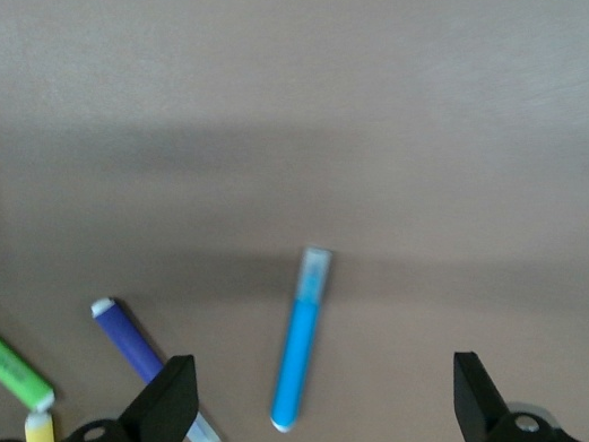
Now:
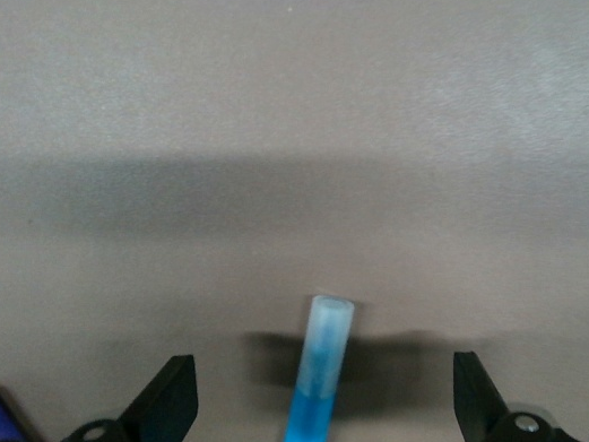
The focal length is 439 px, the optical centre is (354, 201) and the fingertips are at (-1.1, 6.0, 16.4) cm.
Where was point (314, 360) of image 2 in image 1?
[305, 280]
